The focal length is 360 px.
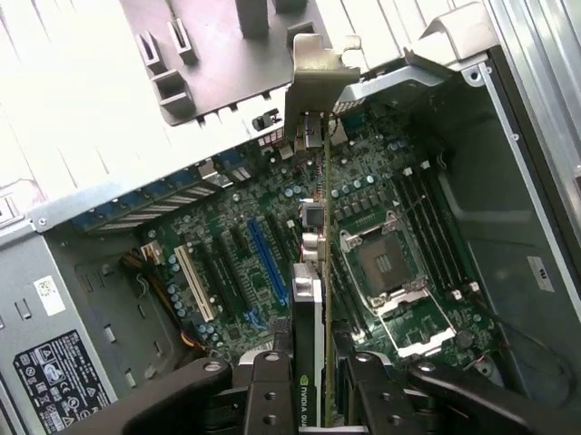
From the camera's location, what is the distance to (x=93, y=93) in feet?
1.328

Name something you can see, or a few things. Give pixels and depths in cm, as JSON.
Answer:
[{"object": "processor socket", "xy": [386, 263], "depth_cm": 39.2}, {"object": "gpu", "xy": [315, 300], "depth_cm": 13.5}]

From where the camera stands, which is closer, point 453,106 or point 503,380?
point 453,106

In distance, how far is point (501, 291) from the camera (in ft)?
1.184

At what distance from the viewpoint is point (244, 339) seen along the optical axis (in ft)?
1.284

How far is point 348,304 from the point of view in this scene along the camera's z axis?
0.392 metres

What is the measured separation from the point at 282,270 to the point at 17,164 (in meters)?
0.327

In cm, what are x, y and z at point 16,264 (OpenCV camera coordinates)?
(-18.8, 2.9, 24.3)

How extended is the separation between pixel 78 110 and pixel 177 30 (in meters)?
0.147

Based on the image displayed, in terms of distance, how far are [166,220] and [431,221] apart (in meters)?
0.290

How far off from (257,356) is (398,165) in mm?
324

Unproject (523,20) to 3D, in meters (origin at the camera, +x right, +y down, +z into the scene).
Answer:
(0.276, -0.239, 0.417)

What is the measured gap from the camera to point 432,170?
38.8 cm

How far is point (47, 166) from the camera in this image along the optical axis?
404 mm

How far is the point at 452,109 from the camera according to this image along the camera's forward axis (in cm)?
31.0

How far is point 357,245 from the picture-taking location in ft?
1.280

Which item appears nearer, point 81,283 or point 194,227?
point 81,283

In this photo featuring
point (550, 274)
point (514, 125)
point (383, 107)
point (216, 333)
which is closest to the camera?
point (514, 125)
